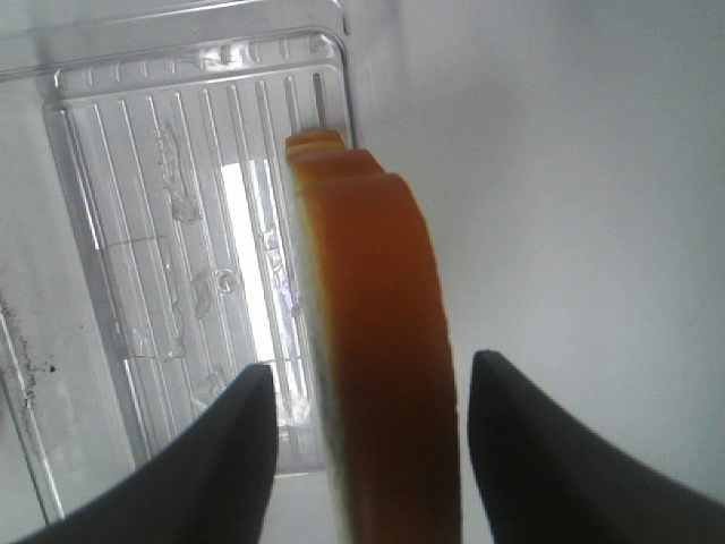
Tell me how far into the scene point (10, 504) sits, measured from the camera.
27.4 centimetres
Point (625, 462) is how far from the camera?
7.8 centimetres
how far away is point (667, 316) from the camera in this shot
22.5 centimetres
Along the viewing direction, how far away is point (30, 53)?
21.6 centimetres
